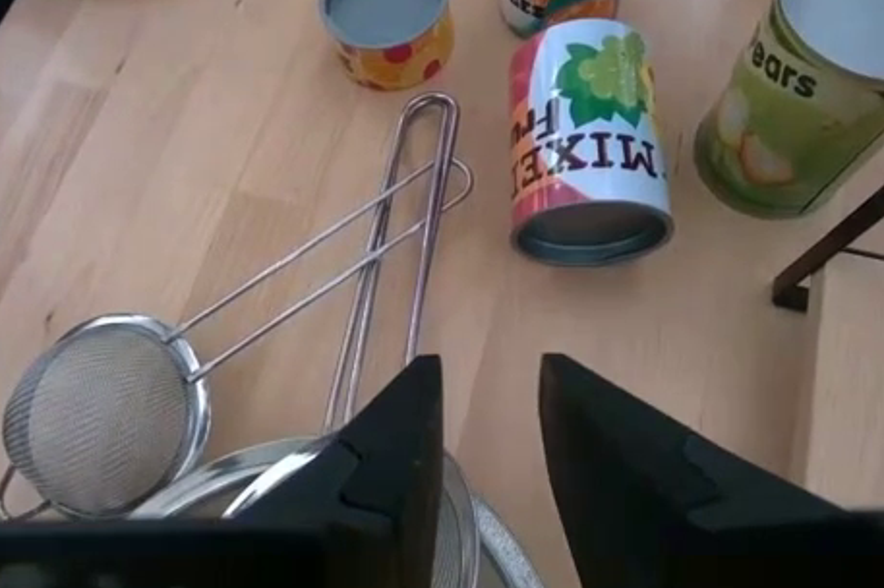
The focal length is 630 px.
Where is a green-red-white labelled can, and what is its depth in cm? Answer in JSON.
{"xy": [590, 204], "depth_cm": 22.9}
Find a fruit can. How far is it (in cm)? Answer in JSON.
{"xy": [857, 45], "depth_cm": 19.8}
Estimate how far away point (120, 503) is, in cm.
23.4
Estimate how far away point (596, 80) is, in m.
0.244
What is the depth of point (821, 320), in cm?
22.1
